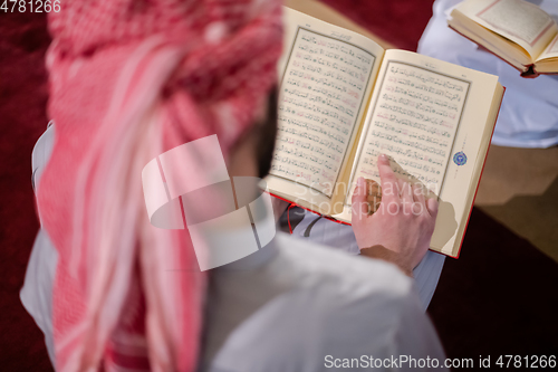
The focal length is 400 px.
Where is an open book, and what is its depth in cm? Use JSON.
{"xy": [375, 121], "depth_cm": 50.7}
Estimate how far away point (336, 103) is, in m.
0.495
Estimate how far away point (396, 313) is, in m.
0.325
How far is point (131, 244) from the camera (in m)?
0.232
